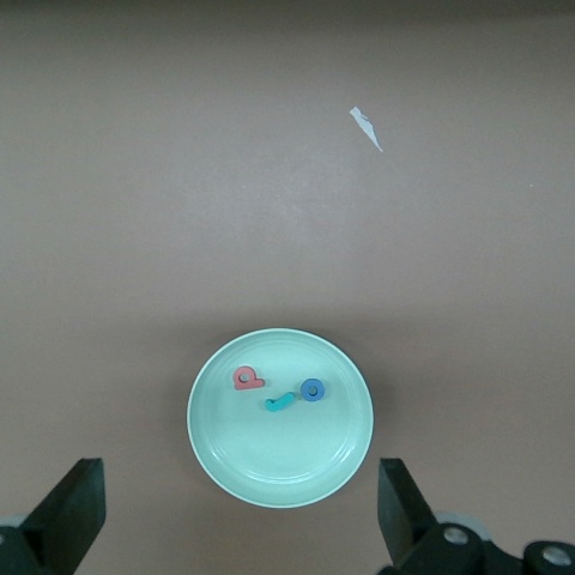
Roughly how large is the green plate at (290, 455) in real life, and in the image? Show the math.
Real size ~ 19.8 cm
Edge pixels: (187, 418), (371, 418)
Size in the image = 371 - 187 = 184 px
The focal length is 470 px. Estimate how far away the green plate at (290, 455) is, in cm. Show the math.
Distance from the camera = focal length * real size / size in the image = 470 * 19.8 / 184 = 50.6 cm
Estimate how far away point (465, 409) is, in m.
0.512
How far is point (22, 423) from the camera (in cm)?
53.5
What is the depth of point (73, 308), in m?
0.520
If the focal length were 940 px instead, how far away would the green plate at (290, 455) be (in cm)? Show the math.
Distance from the camera = focal length * real size / size in the image = 940 * 19.8 / 184 = 101.2 cm
